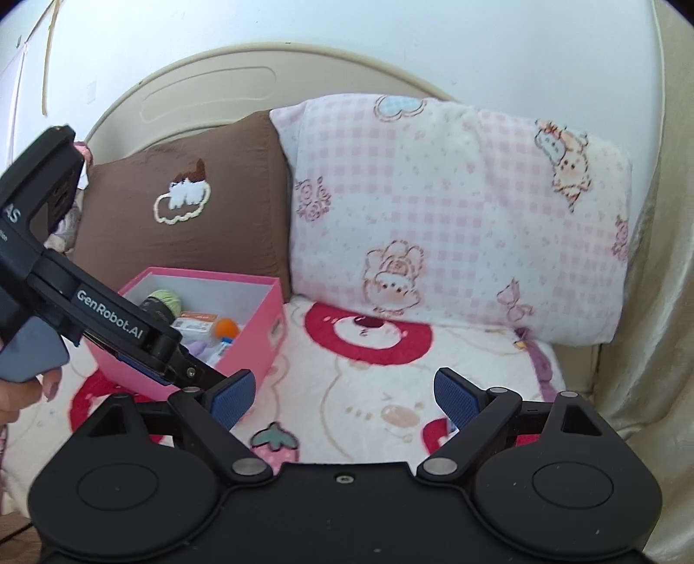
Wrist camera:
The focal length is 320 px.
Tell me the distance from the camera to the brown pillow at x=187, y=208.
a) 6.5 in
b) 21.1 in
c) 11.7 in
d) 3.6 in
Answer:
b
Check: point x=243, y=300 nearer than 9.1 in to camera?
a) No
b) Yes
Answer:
a
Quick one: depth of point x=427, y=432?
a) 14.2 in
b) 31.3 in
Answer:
a
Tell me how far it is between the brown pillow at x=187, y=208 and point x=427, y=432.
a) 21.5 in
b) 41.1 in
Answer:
a
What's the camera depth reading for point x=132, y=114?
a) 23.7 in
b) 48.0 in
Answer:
a
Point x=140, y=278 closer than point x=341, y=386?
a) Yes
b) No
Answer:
b
